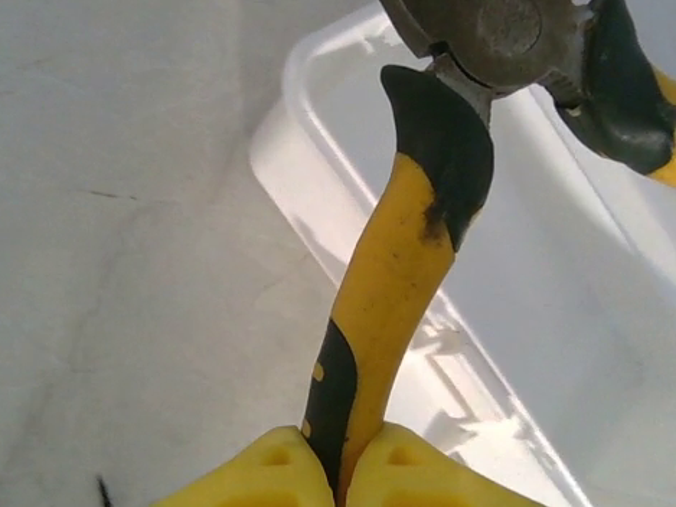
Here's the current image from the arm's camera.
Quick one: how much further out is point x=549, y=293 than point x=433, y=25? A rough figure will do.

Point x=549, y=293 is farther by 0.24 m.

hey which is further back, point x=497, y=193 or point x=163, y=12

Point x=497, y=193, by depth.

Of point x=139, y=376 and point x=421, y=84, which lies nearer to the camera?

It looks like point x=421, y=84 is nearer.

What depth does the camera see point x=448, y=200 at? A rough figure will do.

Point x=448, y=200 sits about 0.08 m away.

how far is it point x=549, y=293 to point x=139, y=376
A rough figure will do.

Straight line: 0.22 m.

